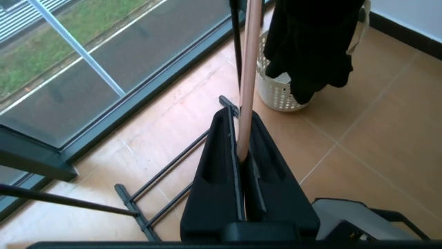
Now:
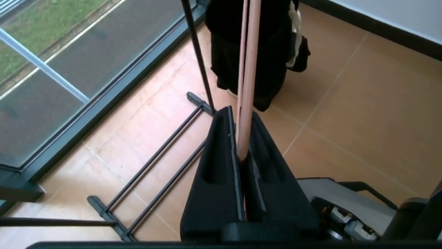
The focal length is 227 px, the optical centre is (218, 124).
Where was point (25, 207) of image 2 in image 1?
[59, 185]
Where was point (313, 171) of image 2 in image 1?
[341, 192]
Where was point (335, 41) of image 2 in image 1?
[380, 58]
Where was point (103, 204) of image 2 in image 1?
[128, 193]
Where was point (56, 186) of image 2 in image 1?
[89, 170]
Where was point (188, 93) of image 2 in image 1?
[220, 97]
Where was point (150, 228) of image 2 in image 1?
[169, 224]
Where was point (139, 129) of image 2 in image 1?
[169, 126]
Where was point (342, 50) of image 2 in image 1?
[388, 68]
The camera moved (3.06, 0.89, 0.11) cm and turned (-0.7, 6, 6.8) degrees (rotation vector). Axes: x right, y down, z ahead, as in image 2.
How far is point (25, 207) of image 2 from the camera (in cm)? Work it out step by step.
Same point in image 1: (59, 185)
Lens distortion: small
Without the rotation = (59, 185) rotated by (0.7, -6, -6.8) degrees = (31, 208)
Disparity in x = 31 - 25 = 6 px, too small to triangulate
Depth by eye: about 116.4 cm
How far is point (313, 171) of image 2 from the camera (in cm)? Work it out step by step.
Same point in image 1: (341, 192)
Lens distortion: small
Without the rotation = (341, 192) rotated by (0.7, -6, -6.8) degrees = (318, 173)
Disparity in x = 318 - 313 = 5 px, too small to triangulate
Depth by eye: about 111.5 cm
